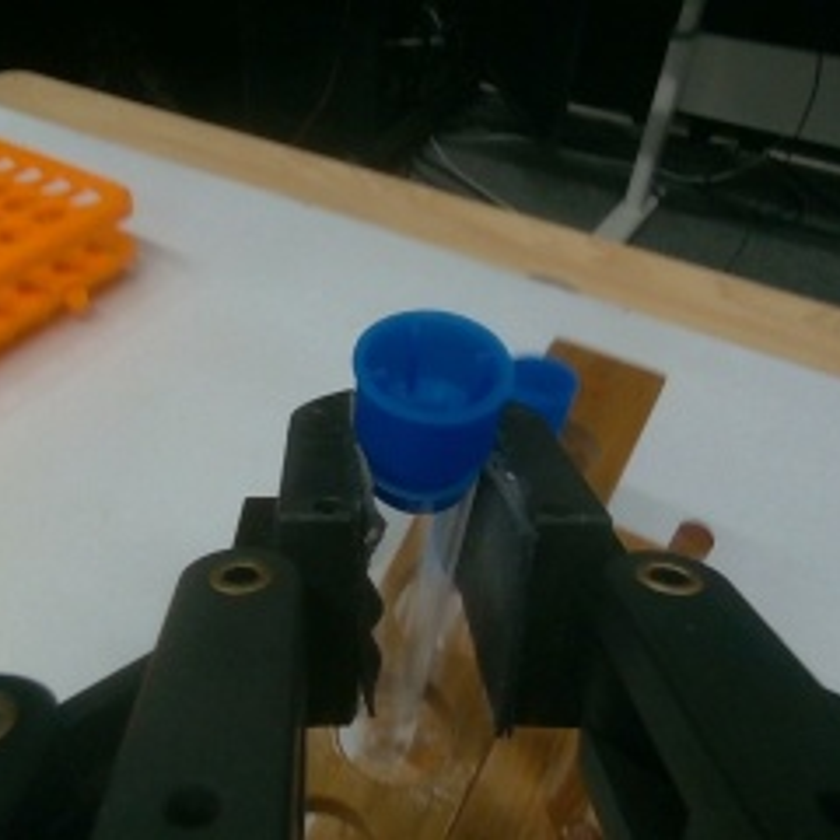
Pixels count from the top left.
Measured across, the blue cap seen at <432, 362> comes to 14 millimeters.
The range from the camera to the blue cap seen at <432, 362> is 78 millimeters.
